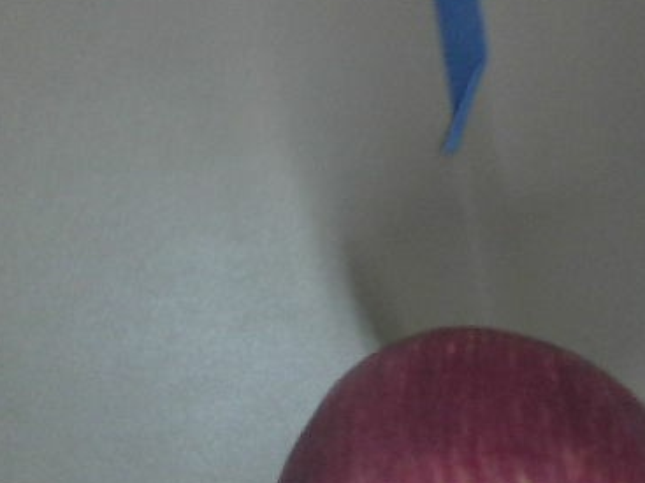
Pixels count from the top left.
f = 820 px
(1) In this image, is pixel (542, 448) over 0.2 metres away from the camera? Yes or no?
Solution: no
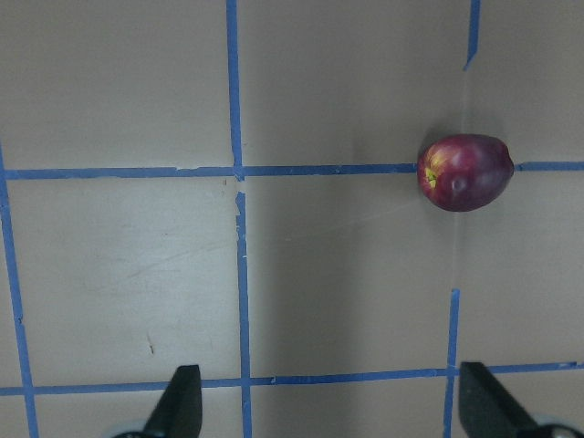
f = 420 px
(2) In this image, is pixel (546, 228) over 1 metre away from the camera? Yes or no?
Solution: no
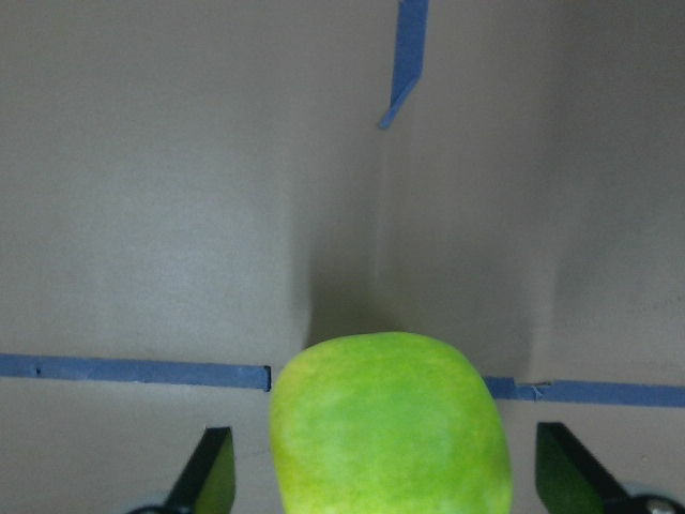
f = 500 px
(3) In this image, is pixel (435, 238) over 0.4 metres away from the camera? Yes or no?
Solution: no
